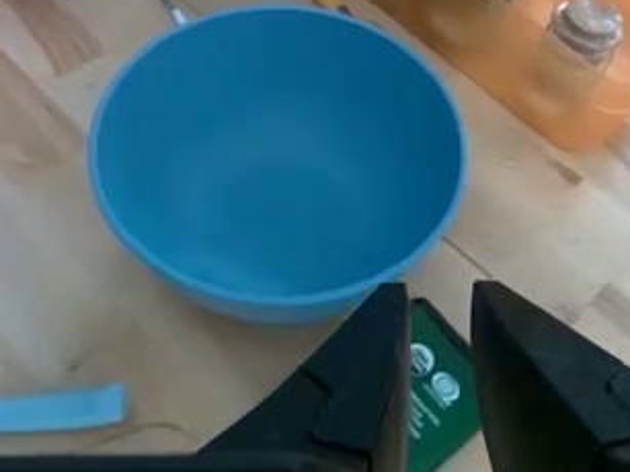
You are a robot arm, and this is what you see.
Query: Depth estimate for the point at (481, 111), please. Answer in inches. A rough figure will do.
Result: 15 inches
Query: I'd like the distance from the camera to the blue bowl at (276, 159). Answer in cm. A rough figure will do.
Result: 34 centimetres
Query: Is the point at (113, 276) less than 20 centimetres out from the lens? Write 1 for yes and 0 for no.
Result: 0
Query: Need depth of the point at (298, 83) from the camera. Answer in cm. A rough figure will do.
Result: 33 centimetres
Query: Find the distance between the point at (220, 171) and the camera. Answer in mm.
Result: 329 millimetres
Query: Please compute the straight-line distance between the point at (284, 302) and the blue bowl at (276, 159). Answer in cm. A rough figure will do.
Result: 12 centimetres
